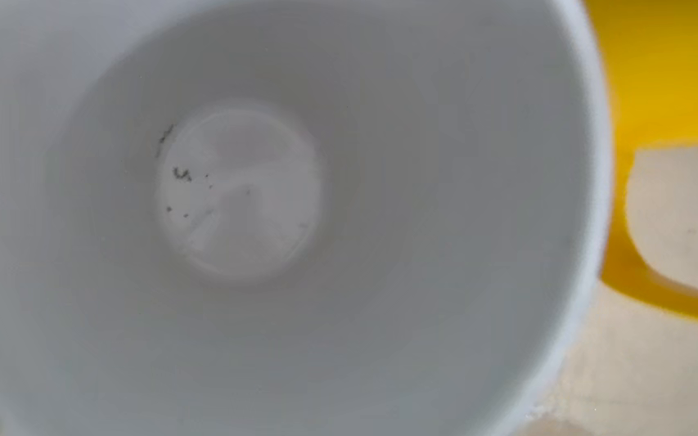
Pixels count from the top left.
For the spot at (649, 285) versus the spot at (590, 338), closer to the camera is the spot at (649, 285).
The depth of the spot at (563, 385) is 199 mm.
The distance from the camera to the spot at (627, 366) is 205 mm.
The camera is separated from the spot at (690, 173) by 209 mm.
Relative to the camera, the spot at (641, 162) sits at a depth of 204 mm.
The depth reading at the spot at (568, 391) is 199 mm.
